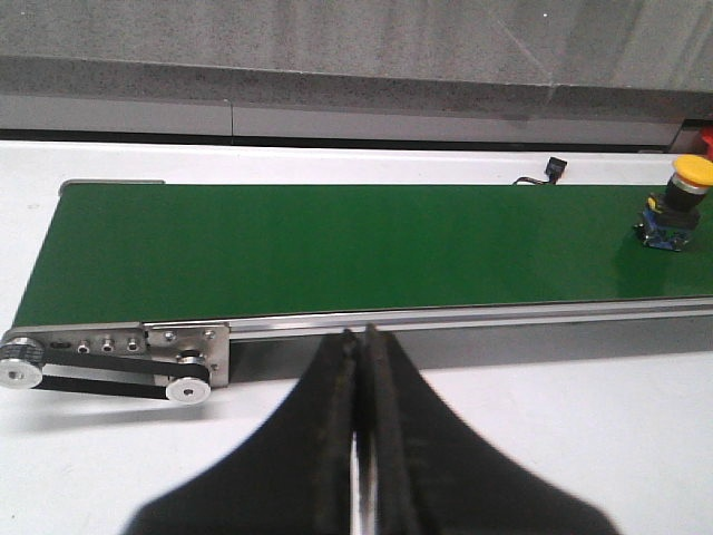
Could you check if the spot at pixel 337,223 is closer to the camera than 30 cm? no
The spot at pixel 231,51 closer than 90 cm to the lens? yes
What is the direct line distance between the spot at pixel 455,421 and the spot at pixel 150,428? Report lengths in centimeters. ~33.8 cm
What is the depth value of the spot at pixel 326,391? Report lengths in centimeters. ~9.1 cm
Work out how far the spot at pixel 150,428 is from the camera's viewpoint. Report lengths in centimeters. ~36.7 cm
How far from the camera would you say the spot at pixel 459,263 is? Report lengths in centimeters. ~42.5 cm
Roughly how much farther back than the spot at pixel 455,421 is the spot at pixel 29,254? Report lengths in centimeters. ~39.2 cm
